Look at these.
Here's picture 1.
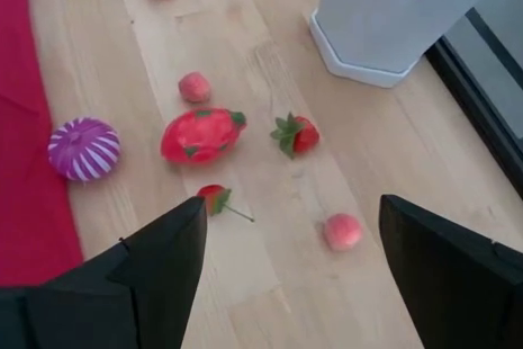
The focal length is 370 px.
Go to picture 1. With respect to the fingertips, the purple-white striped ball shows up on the left side of the frame.
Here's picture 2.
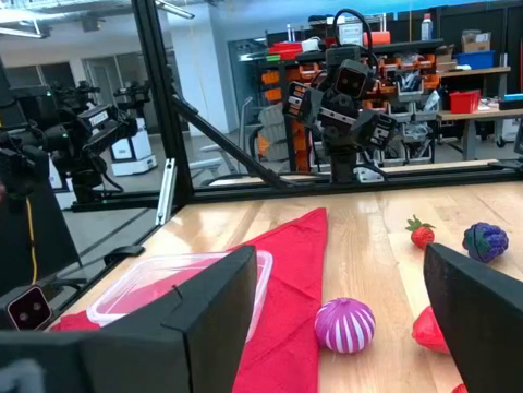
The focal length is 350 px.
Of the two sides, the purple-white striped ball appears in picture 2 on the right.
